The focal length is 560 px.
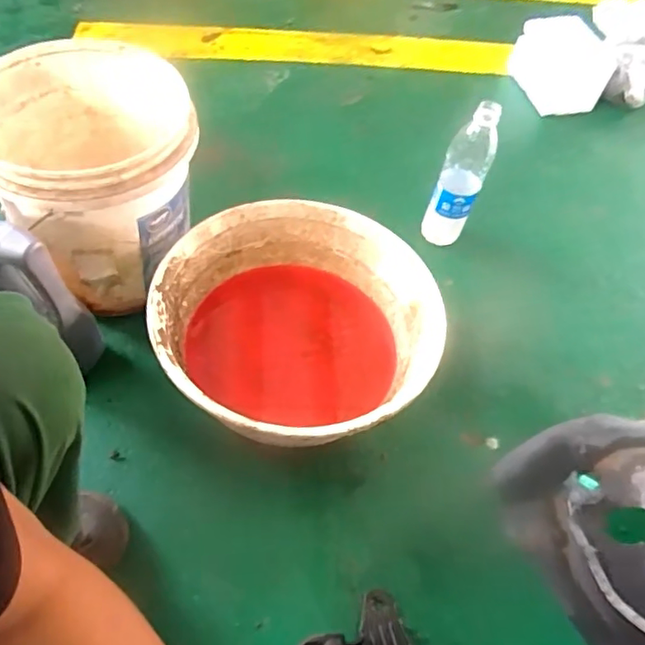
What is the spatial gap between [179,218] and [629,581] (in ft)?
2.03

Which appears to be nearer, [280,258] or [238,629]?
[238,629]

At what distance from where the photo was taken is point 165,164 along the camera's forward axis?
62.3 cm

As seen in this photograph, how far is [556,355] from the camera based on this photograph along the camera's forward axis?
2.765ft

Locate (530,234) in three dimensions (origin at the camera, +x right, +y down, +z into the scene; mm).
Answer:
(335, -137, 972)

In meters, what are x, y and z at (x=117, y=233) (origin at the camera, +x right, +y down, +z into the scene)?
(-0.245, -0.101, 0.650)

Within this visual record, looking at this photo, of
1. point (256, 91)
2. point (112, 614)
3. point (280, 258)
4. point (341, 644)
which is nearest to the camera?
point (112, 614)

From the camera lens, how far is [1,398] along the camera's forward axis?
0.857ft

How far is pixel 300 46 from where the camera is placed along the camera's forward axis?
122.1cm

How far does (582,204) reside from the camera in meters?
1.05

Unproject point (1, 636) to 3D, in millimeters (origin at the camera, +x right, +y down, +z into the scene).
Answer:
(-161, 158, 254)

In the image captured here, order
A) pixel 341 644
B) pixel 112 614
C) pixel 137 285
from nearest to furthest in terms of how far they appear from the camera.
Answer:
pixel 112 614, pixel 341 644, pixel 137 285

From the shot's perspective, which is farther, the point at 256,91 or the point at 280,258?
the point at 256,91

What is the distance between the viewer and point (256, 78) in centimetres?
113.3

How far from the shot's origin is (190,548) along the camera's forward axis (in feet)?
2.01

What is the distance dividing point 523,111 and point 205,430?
0.90 metres

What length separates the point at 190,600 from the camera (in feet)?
1.89

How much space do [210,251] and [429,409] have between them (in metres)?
0.36

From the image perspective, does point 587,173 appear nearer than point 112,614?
No

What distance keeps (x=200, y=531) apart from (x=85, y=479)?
15.4 cm

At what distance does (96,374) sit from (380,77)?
846 millimetres

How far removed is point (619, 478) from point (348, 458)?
11.43 inches

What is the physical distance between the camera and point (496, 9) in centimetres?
138.4
